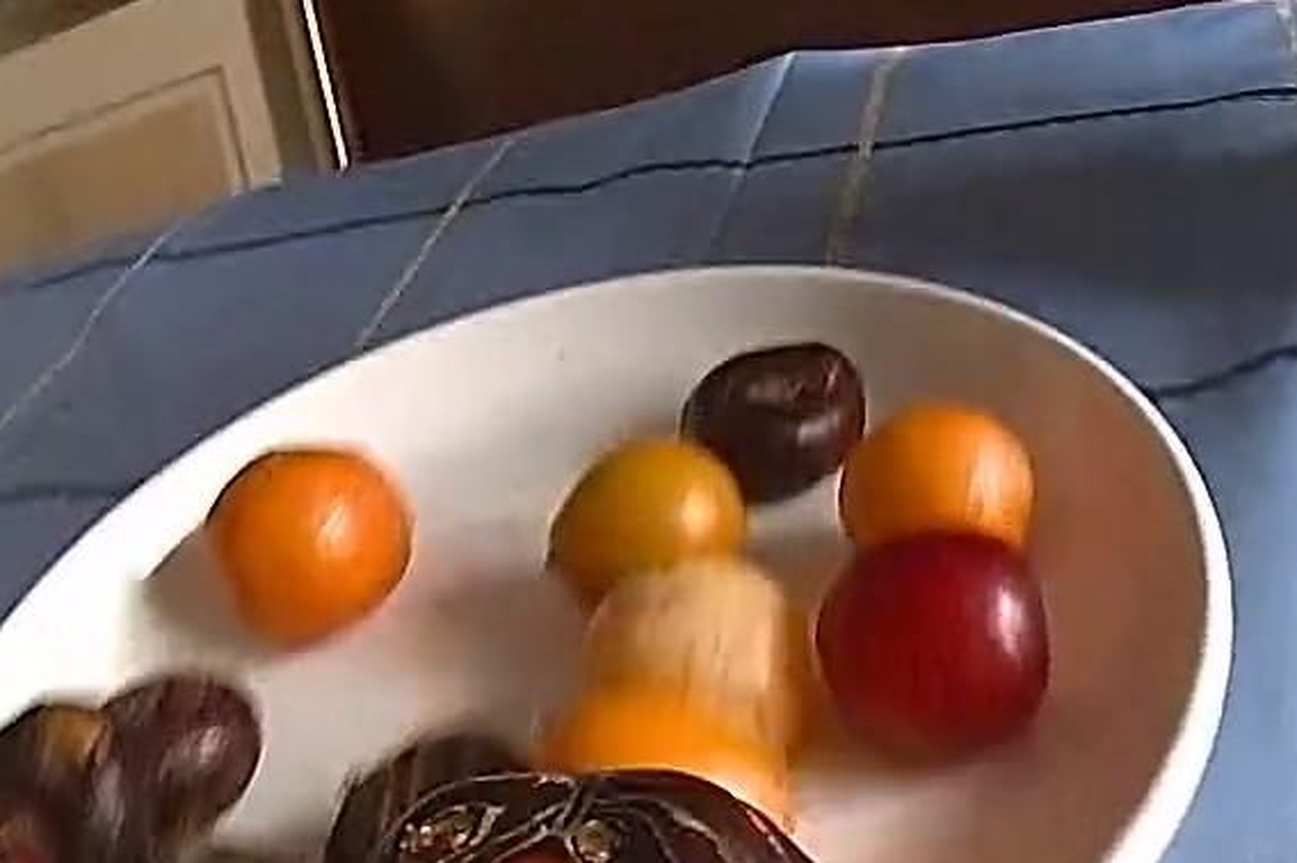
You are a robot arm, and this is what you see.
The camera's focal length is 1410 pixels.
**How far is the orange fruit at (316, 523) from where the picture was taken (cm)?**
Estimated at 29.5 centimetres.

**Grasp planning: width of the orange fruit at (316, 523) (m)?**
Around 0.043 metres across.

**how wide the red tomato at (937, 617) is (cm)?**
That'd be about 3.8 centimetres.

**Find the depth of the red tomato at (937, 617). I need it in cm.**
Its depth is about 21.8 centimetres.

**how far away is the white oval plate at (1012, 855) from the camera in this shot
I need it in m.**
That's 0.208 metres.

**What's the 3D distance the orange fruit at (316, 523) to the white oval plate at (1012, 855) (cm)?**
Somewhere around 16.1 centimetres.

